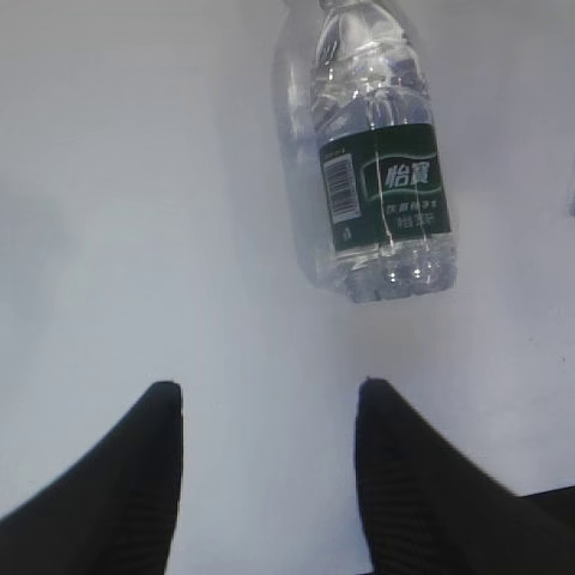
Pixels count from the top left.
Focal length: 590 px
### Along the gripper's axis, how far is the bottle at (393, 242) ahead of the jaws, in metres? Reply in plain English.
Counting only the direction the gripper points, the bottle at (393, 242) is ahead of the jaw tips by 0.164 m.

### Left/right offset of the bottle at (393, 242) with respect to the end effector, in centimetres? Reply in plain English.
The left/right gap between the gripper fingers and the bottle at (393, 242) measures 6.0 cm to the right.

